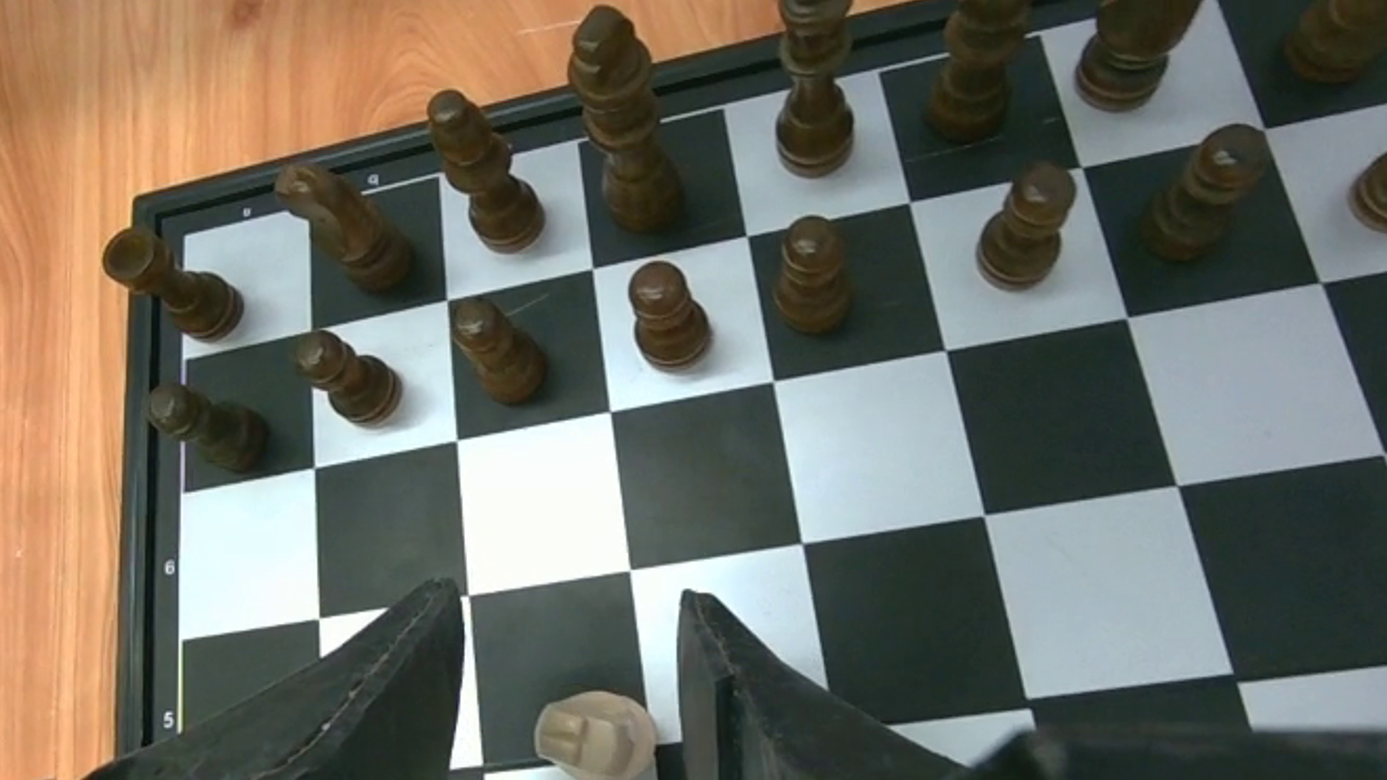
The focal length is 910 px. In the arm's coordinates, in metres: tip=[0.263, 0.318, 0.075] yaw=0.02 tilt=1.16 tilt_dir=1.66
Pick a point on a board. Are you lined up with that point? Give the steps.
Board: at (1104, 497)
Spot straight below the gripper: (607, 636)
Error right in the image: about 0.097 m
Error up in the image: about 0.023 m
Image right, in the arm's axes = (cos(yaw), sin(yaw)) = (cos(0.02), sin(0.02)) = (1.000, 0.020)
Image up, in the arm's axes = (-sin(yaw), cos(yaw)) = (-0.020, 1.000)
Move = error right * image right + error up * image up = 0.097 * (1.000, 0.020) + 0.023 * (-0.020, 1.000) = (0.097, 0.025) m
Goal = tip + move = (0.263, 0.318) + (0.097, 0.025) = (0.360, 0.343) m
Distance to move = sqrt(0.097^2 + 0.025^2) = 0.100 m
Lined up (within 0.02 m)? 0.100 >= 0.02, so no
